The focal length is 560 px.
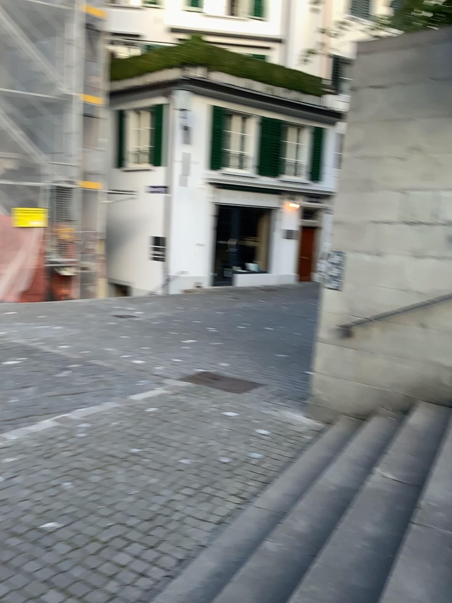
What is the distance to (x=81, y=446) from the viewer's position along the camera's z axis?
439cm

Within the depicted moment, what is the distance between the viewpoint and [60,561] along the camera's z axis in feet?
9.40

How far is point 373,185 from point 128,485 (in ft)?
10.5

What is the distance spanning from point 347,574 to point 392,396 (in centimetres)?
264

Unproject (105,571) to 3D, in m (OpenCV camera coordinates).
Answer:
(-0.60, 1.34, 2.80)

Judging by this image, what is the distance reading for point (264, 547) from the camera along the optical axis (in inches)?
106

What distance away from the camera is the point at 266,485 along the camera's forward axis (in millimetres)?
3711

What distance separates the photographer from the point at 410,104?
4661 mm

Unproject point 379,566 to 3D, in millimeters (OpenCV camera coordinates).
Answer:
(627, 1085, 2332)

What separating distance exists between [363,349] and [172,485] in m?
2.17

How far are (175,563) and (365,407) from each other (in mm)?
2539

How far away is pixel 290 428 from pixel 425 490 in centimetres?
215

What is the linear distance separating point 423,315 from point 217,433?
6.54ft

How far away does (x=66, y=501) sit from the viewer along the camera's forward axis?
11.5 ft

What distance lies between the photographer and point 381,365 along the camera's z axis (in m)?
4.88

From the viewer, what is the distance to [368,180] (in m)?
4.97

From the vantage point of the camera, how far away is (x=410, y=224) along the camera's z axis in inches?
185

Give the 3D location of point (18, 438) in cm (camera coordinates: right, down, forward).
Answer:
(-166, 110, 448)
